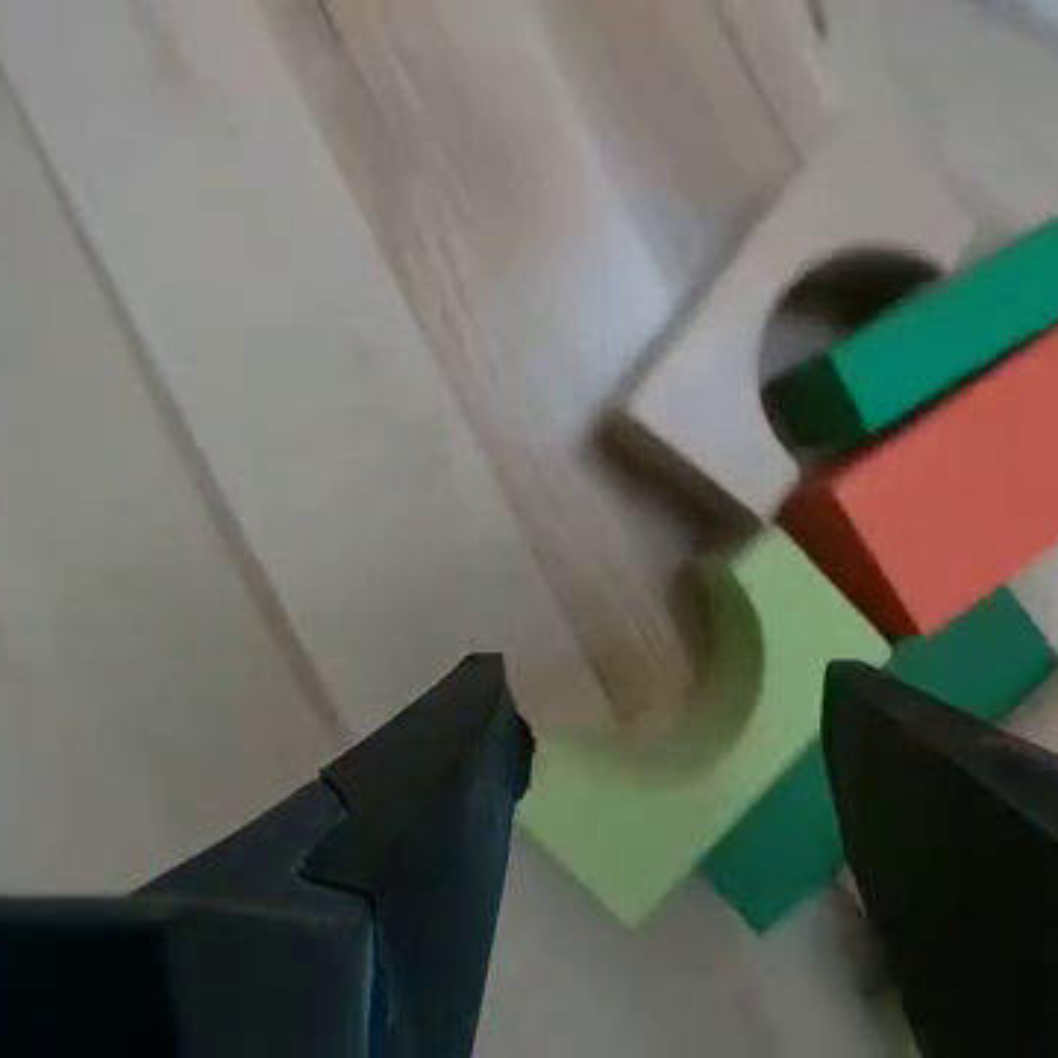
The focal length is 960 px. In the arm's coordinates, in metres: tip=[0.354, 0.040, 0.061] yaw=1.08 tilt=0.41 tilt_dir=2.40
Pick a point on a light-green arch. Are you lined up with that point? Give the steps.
Light-green arch: pixel (680, 771)
Where the gripper would land: (610, 648)
Offset right in the image ≈ 0.008 m
Offset up in the image ≈ -0.017 m
Image right, in the arm's axes = (cos(yaw), sin(yaw)) = (cos(1.08), sin(1.08)) = (0.471, 0.882)
Image up, in the arm's axes = (-sin(yaw), cos(yaw)) = (-0.882, 0.471)
Move = offset right × image right + offset up × image up = 0.008 × (0.471, 0.882) + (-0.017) × (-0.882, 0.471) = (0.019, -0.001) m
New position = tip + move = (0.354, 0.040) + (0.019, -0.001) = (0.373, 0.039) m
Distance to move = √(0.019² + (-0.001)²) = 0.019 m
Lined up (within 0.02 m)? 0.019 < 0.02, so yes
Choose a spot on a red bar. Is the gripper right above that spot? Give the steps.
Red bar: pixel (985, 465)
Where the gripper would land: (610, 648)
Offset right in the image ≈ 0.057 m
Offset up in the image ≈ 0.031 m
Image right, in the arm's axes = (cos(yaw), sin(yaw)) = (cos(1.08), sin(1.08)) = (0.471, 0.882)
Image up, in the arm's axes = (-sin(yaw), cos(yaw)) = (-0.882, 0.471)
Move = offset right × image right + offset up × image up = 0.057 × (0.471, 0.882) + 0.031 × (-0.882, 0.471) = (0.000, 0.065) m
New position = tip + move = (0.354, 0.040) + (0.000, 0.065) = (0.354, 0.105) m
Distance to move = √(0.000² + 0.065²) = 0.065 m
Lined up (within 0.02 m)? 0.065 ≥ 0.02, so no
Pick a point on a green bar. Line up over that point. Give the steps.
Green bar: pixel (971, 310)
Where the gripper would land: (610, 648)
Offset right in the image ≈ 0.055 m
Offset up in the image ≈ 0.056 m
Image right, in the arm's axes = (cos(yaw), sin(yaw)) = (cos(1.08), sin(1.08)) = (0.471, 0.882)
Image up, in the arm's axes = (-sin(yaw), cos(yaw)) = (-0.882, 0.471)
Move = offset right × image right + offset up × image up = 0.055 × (0.471, 0.882) + 0.056 × (-0.882, 0.471) = (-0.023, 0.075) m
New position = tip + move = (0.354, 0.040) + (-0.023, 0.075) = (0.331, 0.115) m
Distance to move = √((-0.023)² + 0.075²) = 0.078 m
Lined up before the move (within 0.02 m)? 0.078 ≥ 0.02, so no
